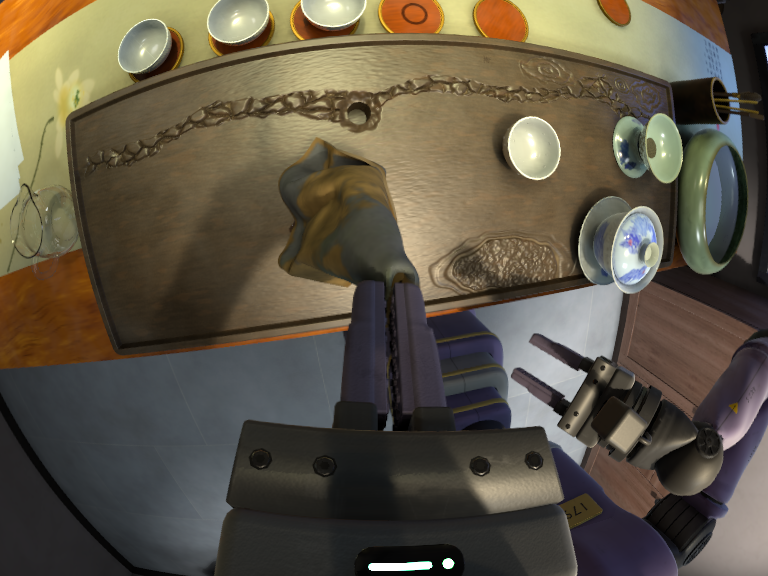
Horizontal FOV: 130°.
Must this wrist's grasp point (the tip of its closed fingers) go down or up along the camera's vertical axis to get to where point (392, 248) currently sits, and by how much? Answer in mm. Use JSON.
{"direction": "up", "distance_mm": 20}

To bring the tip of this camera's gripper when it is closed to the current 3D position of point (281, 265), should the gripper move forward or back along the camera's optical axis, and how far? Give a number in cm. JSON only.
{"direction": "forward", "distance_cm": 11.5}

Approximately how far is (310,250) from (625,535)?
0.413 metres

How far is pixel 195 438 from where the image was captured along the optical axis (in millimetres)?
1237

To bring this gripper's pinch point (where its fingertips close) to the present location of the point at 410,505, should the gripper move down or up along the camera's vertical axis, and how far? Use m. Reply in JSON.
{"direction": "down", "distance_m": 0.037}

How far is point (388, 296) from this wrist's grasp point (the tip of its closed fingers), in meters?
0.004

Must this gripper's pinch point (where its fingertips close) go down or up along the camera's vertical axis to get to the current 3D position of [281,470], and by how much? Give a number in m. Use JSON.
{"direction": "down", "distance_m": 0.031}

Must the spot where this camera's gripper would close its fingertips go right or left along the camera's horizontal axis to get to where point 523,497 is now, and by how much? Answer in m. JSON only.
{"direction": "right", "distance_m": 0.027}

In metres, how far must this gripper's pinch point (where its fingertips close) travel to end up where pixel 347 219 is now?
0.050

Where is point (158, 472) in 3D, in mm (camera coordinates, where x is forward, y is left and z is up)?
(1274, 1143, -935)

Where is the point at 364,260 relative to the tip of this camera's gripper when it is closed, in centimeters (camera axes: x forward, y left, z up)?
(0.5, 0.9, 1.5)

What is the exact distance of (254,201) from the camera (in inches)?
12.03

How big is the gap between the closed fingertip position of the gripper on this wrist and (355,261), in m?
0.023

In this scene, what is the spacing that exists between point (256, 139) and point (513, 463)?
0.324 meters

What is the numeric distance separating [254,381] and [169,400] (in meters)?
0.417

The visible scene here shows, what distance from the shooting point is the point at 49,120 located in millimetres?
248

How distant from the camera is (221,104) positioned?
0.270 m

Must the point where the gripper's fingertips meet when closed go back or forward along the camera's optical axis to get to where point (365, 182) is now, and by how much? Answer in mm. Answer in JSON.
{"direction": "forward", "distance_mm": 51}

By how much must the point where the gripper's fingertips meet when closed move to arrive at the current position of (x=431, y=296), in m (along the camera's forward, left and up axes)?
(0.235, -0.050, -0.005)

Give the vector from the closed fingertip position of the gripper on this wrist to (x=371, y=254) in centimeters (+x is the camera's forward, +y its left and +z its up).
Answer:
(0.4, 0.6, 1.7)
